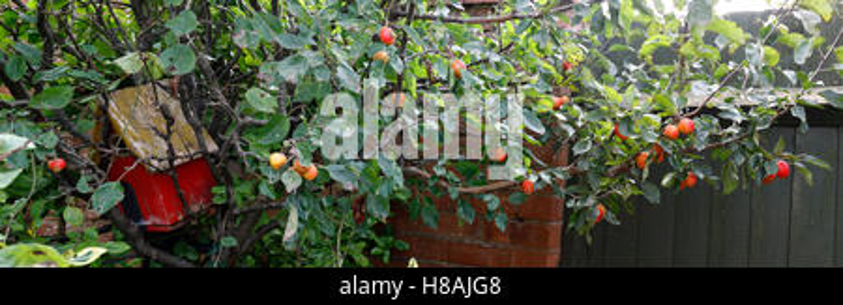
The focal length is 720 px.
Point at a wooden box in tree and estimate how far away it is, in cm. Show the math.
Location: (158, 159)
Edge pixels: (139, 87), (177, 227)
Span in the image = sqrt((177 - 139)^2 + (227 - 87)^2) = 145 px
Actual span ≈ 30.4 cm
Distance = focal length * actual span / span in the image = 720 * 30.4 / 145 = 151.0 cm
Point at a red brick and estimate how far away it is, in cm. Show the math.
Location: (478, 255)
Edge pixels: (448, 251), (510, 259)
Span in the image = sqrt((510 - 448)^2 + (259 - 251)^2) = 63 px
Actual span ≈ 19.2 cm
Distance = focal length * actual span / span in the image = 720 * 19.2 / 63 = 219.4 cm
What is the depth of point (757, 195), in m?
1.997
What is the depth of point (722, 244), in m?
2.041
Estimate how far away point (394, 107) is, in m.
1.290
